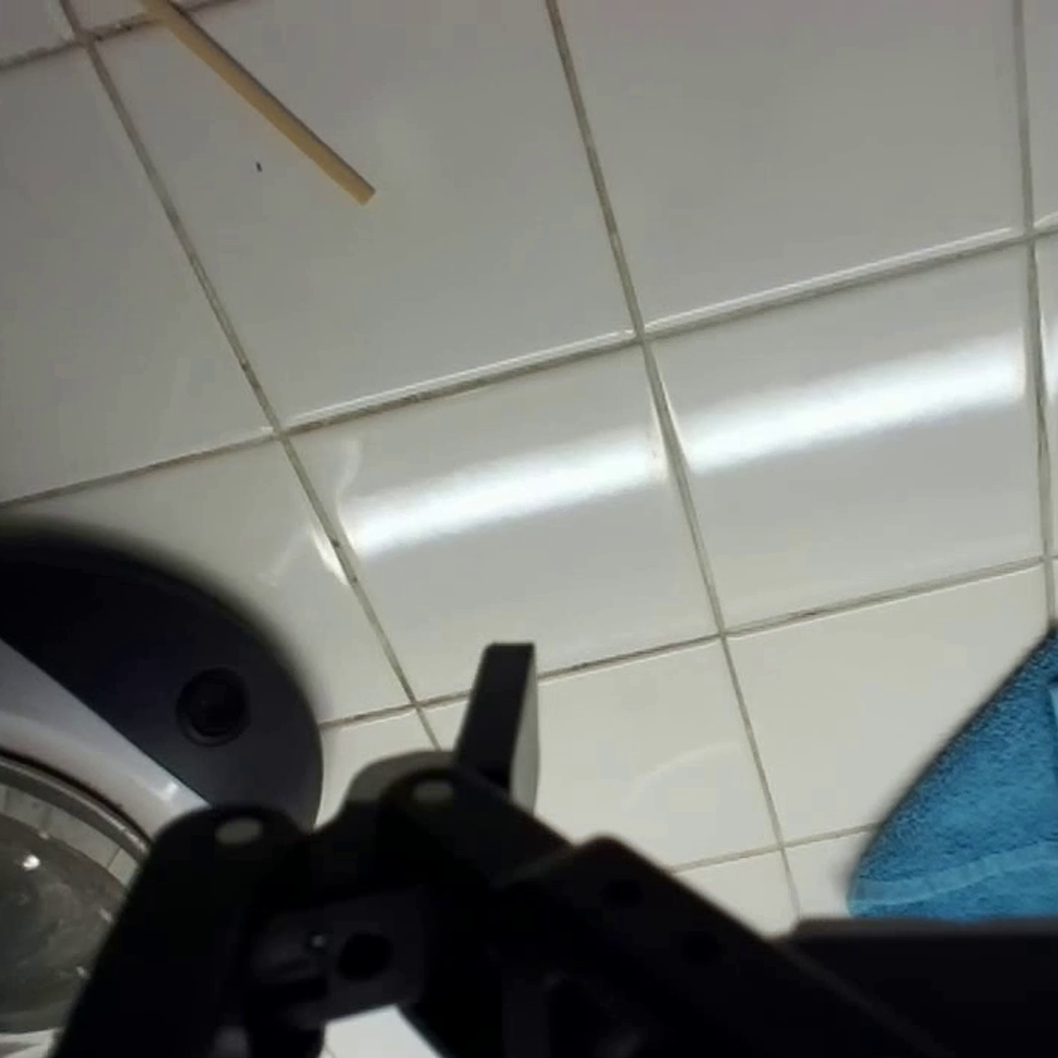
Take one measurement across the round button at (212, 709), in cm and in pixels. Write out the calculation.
True size ≈ 2.4 cm
Edges: (212, 669), (212, 745)
Size in the image = 745 − 669 = 76 px
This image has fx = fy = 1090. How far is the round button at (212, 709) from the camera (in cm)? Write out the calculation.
Distance from the camera = focal length × true size / size in the image = 1090 × 2.4 / 76 = 34.4 cm
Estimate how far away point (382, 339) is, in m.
0.310
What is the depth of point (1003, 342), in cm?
31.6
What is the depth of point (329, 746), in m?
0.399
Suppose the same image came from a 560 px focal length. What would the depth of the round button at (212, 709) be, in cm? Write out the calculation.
Distance from the camera = focal length × true size / size in the image = 560 × 2.4 / 76 = 17.7 cm
